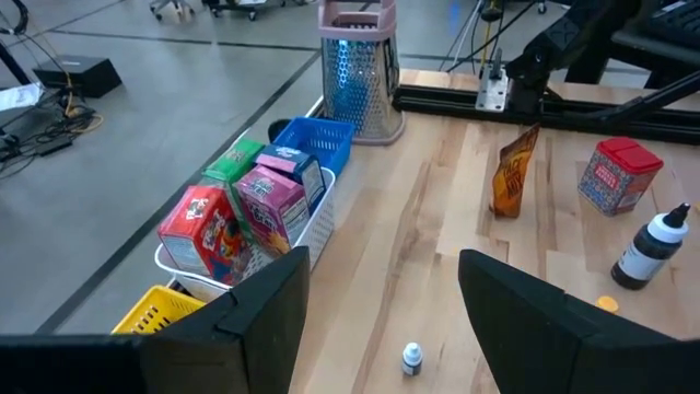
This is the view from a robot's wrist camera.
lateral offset of the white bin at pixel <312, 223> from the gripper fingers in cm? Digits only. Use signs: + is left.
5.7

How far away from the viewer does the white bin at pixel <312, 223> sit in cm? Digits only.
40.0

